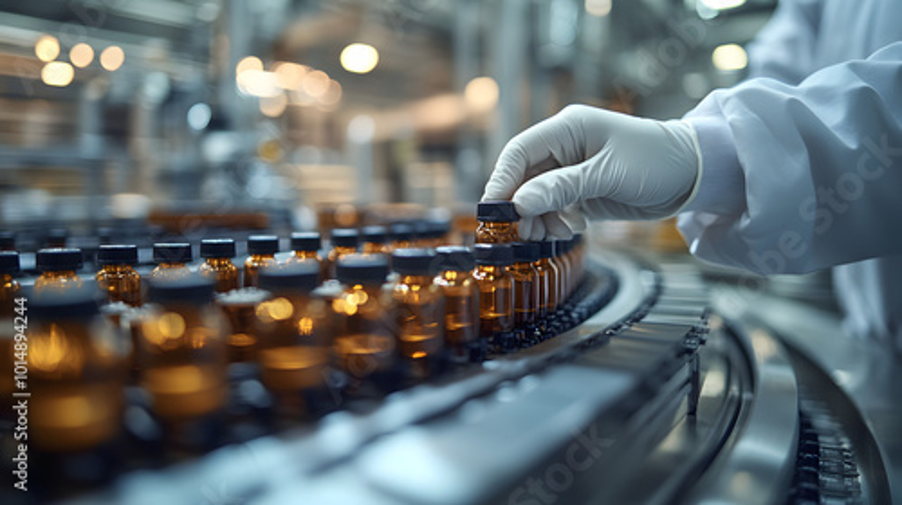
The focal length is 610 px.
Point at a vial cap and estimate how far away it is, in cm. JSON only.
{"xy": [181, 289], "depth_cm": 22.2}
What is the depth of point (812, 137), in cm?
41.5
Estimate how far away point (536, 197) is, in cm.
38.6
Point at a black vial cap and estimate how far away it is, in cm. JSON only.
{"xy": [64, 303], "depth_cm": 20.0}
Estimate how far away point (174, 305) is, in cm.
22.4
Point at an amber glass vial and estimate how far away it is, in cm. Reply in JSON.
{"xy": [73, 372], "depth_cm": 19.5}
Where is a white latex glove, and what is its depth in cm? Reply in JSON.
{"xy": [596, 170], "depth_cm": 41.6}
